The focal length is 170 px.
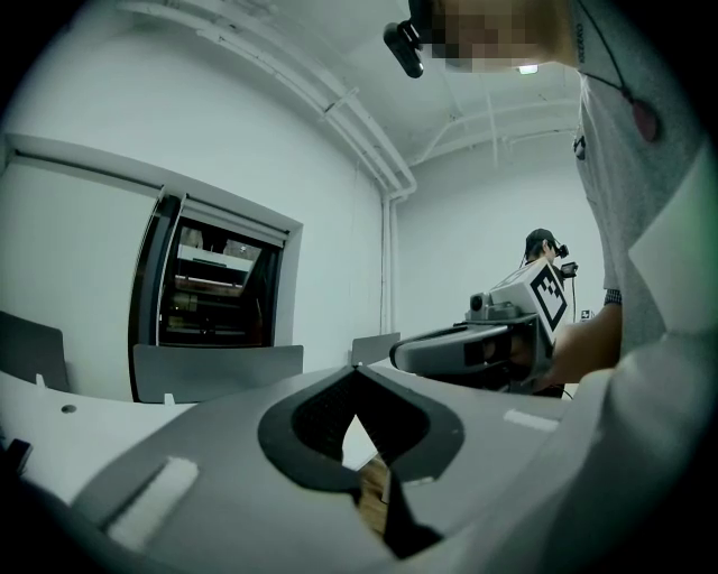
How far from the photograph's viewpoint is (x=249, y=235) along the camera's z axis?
989 mm

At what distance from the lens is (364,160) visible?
160.9 centimetres

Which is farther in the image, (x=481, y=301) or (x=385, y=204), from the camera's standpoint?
(x=385, y=204)

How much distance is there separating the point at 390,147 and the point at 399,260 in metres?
1.31

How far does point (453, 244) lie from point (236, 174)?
205.6 centimetres

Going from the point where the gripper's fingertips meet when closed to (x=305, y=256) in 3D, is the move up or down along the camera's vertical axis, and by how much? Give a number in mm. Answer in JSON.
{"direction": "up", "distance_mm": 228}

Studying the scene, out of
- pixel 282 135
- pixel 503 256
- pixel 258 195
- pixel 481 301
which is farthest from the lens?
pixel 503 256

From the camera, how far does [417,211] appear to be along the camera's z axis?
6.831 ft

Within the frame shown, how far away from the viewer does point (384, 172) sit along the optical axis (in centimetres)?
174.9

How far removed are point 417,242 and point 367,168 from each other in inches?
43.55

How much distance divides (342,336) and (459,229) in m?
1.72

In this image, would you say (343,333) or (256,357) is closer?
(256,357)

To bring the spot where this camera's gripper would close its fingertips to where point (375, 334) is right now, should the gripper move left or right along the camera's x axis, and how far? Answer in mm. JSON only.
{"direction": "right", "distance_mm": 192}

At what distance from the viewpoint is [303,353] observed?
903mm

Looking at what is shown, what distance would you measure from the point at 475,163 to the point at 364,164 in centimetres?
149.5

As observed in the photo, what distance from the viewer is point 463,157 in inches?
70.53

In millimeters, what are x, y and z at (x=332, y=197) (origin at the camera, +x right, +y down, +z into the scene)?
(-201, -731, 1367)

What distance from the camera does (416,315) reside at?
1857mm

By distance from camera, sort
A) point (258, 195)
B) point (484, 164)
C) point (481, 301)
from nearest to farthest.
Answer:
point (481, 301) → point (258, 195) → point (484, 164)

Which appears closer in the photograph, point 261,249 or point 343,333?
point 261,249

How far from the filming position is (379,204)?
2.06m

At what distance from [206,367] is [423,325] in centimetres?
187.4

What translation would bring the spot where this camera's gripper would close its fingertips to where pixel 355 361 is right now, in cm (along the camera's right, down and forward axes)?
(-1.5, 54.9, 110.2)

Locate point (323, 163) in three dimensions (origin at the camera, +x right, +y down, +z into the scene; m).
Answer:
(-0.287, -1.065, 1.314)

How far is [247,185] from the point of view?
2.589 ft

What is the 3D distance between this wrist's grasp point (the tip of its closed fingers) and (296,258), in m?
1.05

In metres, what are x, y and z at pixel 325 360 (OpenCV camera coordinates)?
(-0.215, 0.562, 1.139)
